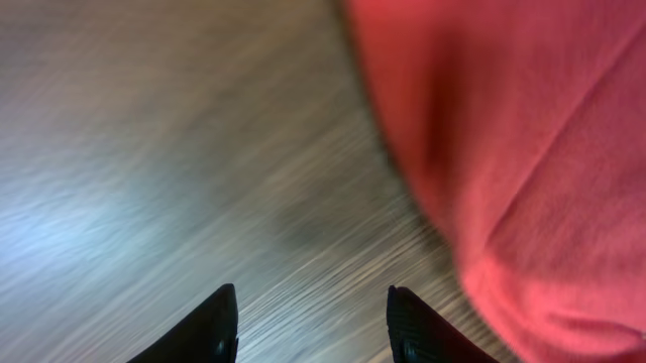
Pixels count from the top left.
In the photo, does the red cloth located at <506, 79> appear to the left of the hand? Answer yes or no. no
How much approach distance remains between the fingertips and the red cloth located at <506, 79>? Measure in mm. 42
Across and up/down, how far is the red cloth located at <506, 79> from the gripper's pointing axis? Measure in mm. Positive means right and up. 62, 57
